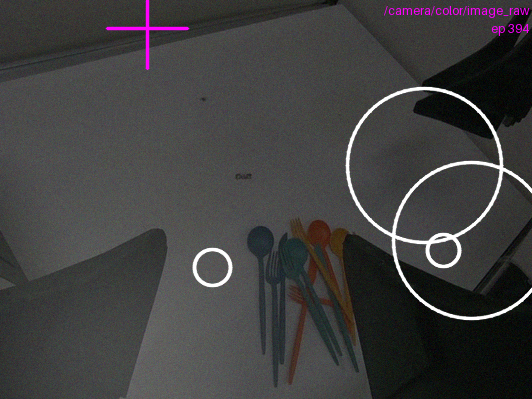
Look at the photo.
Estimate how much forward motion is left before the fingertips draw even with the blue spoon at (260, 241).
~18 cm
